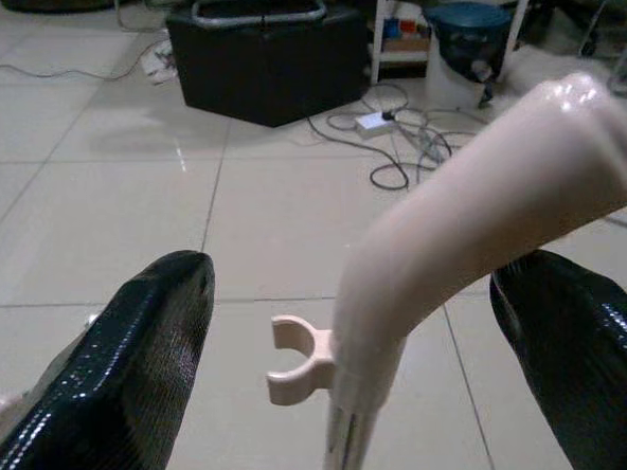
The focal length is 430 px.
is point column 368, row 148 more distant from the lens than point column 624, row 330
(yes/no)
=> yes
What's the camera's distance to point column 287, row 383 (cm)? No need to be exact. Digits only.
=> 12
How far away does point column 409, row 176 sit from the point where this was shot (cm)? No need to be exact. Digits only.
=> 119
What's the depth of point column 18, row 199 in this frame (cm)? No need to be exact. Digits only.
=> 115
